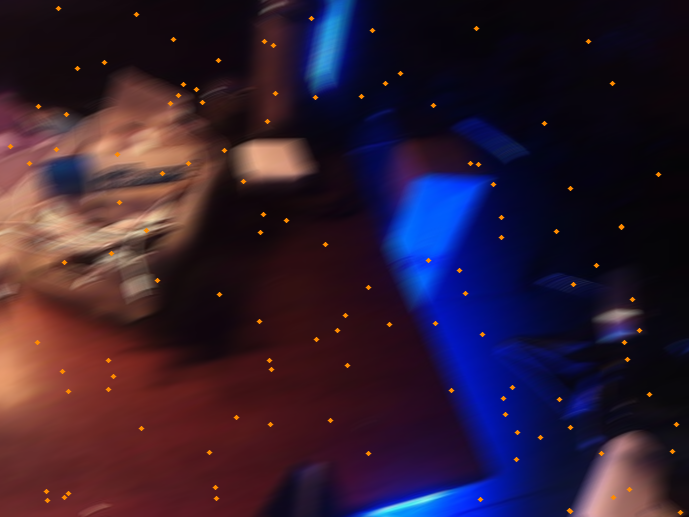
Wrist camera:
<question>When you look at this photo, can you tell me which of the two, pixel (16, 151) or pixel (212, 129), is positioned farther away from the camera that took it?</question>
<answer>pixel (212, 129)</answer>
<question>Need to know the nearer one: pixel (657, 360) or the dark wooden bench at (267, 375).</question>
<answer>pixel (657, 360)</answer>
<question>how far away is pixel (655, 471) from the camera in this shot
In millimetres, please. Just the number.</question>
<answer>555</answer>
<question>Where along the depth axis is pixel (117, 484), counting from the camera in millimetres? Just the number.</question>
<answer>443</answer>
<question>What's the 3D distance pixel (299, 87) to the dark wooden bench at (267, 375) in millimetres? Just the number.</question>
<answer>420</answer>
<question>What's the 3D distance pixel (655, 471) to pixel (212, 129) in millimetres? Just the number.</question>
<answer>695</answer>
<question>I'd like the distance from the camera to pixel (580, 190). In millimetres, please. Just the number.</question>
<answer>2213</answer>
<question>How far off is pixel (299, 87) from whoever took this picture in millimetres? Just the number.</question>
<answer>753</answer>
